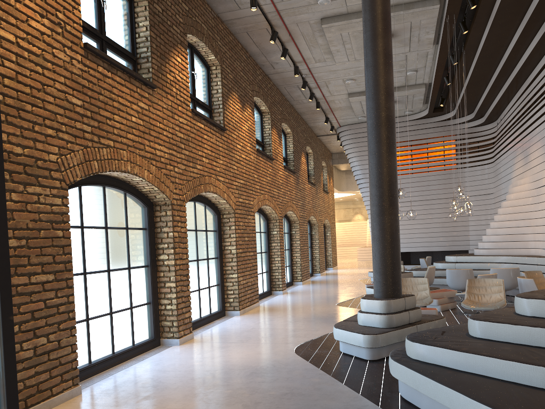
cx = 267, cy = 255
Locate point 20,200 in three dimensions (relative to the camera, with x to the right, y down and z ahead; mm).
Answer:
(-2277, -506, 4334)

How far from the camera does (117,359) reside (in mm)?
6240

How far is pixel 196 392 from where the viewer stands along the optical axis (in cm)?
490

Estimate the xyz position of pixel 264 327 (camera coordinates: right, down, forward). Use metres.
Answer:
(-0.05, 1.30, 8.45)

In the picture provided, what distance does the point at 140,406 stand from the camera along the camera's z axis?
4556 millimetres

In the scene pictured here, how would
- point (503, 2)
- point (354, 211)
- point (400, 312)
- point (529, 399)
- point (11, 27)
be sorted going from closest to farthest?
point (529, 399), point (11, 27), point (400, 312), point (503, 2), point (354, 211)

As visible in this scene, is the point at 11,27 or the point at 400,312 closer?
the point at 11,27

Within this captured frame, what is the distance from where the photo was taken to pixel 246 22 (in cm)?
979

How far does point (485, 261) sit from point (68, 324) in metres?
10.8

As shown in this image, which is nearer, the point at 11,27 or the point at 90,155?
the point at 11,27

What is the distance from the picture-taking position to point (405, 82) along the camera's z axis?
1415 centimetres

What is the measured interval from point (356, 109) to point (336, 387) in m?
13.4

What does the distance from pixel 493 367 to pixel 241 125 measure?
8352 mm

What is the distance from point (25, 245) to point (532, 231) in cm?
1123

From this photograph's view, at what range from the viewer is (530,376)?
11.3 ft

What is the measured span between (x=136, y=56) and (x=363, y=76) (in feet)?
27.6

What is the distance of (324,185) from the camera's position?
2337 centimetres

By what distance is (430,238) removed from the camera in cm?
1809

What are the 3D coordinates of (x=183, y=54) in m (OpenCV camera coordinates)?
(-1.39, -3.36, 7.85)

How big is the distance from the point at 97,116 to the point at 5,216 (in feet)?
10.3

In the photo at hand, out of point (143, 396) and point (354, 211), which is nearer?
point (143, 396)

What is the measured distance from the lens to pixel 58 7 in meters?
4.93

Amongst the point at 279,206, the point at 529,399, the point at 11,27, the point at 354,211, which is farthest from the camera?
the point at 354,211
